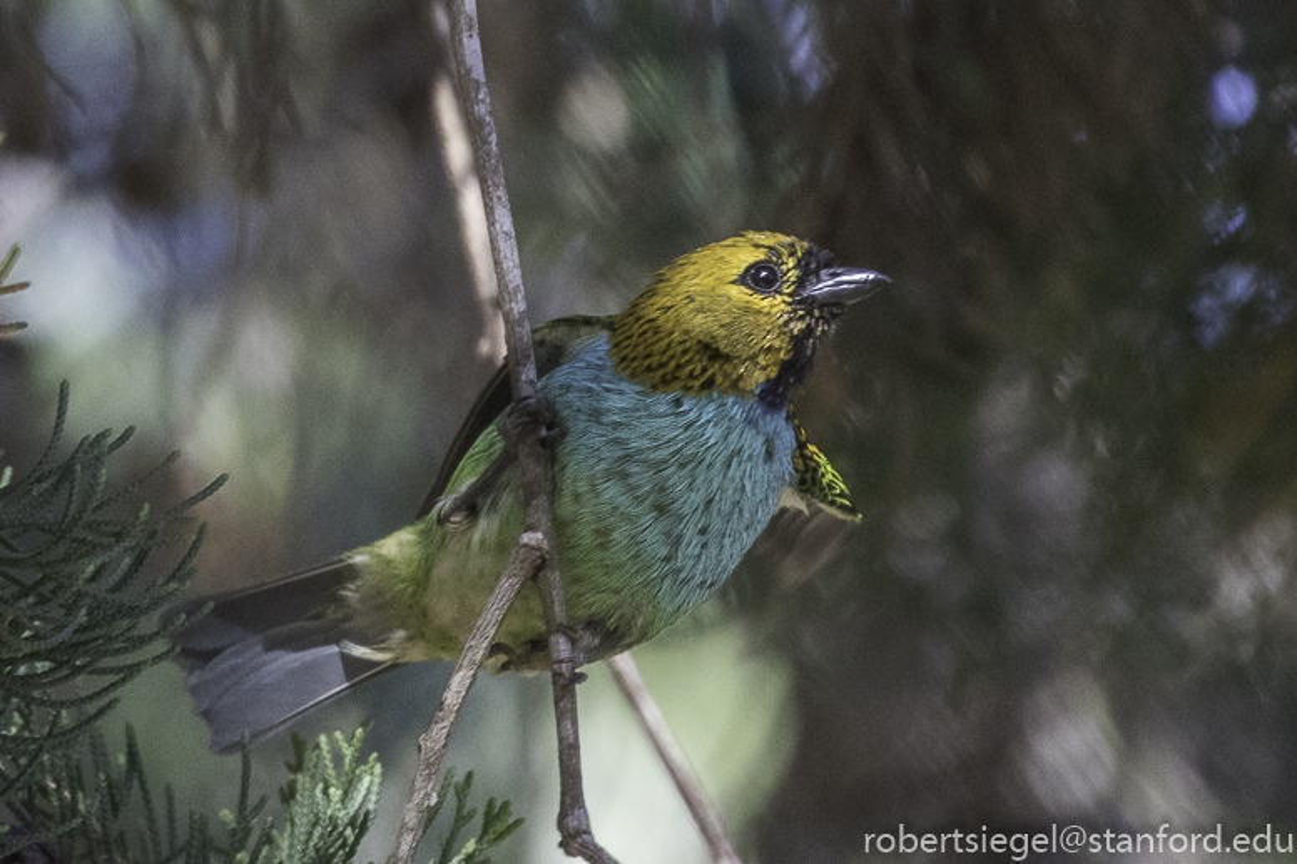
From the lens, the perching bird at (617, 493) is about 20 centimeters away.
The estimated depth of pixel (437, 605) from the camera is 22 centimeters.
The picture puts pixel (667, 477) at a depth of 20 centimeters.
The 3D distance between the perching bird at (617, 493) and pixel (437, 605) comes to 4 centimeters.
In camera coordinates, pixel (86, 136) has a depth of 29 centimeters.
Measured from the camera, pixel (239, 605) is 23 centimeters away.
Taking depth into account, pixel (667, 477) and pixel (86, 136) are 17 centimeters apart.
